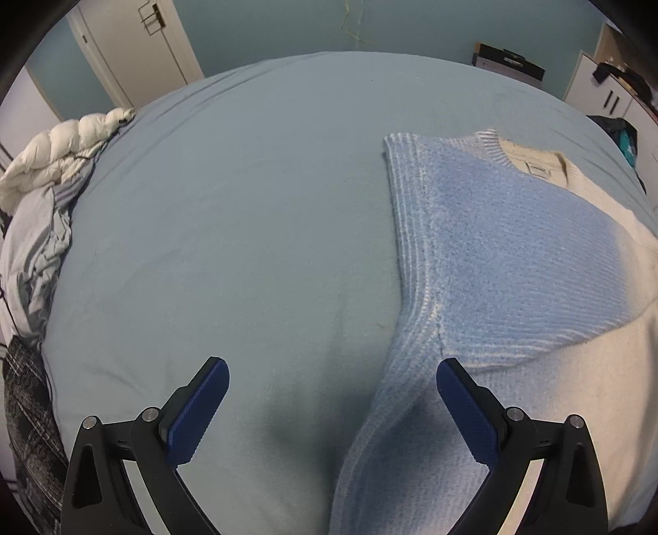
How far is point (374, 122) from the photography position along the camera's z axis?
29.0 centimetres

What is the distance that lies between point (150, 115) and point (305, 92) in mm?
452

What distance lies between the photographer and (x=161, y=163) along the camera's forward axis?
0.312 m

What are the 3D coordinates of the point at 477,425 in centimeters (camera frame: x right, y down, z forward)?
(5.2, 5.1, 6.7)

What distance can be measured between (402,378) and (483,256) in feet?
0.434

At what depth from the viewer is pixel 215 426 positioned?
0.577 ft

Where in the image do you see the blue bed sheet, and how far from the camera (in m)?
(246, 230), 0.241 m

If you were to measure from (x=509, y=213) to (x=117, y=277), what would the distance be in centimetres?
48.0

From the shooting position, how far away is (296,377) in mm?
188

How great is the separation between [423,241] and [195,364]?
0.235 meters

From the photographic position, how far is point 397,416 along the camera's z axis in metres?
0.157

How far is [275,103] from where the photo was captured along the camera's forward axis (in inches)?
13.03

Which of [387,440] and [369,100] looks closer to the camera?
[387,440]

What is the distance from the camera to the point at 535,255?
0.632 ft

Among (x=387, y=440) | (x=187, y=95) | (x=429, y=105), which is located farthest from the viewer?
(x=187, y=95)

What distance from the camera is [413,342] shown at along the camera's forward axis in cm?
17.8

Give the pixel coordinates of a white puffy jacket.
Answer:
(57, 156)

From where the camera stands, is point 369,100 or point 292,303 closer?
point 292,303

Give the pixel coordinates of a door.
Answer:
(131, 45)

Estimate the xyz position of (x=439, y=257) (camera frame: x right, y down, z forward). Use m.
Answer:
(0.093, -0.021, 0.201)
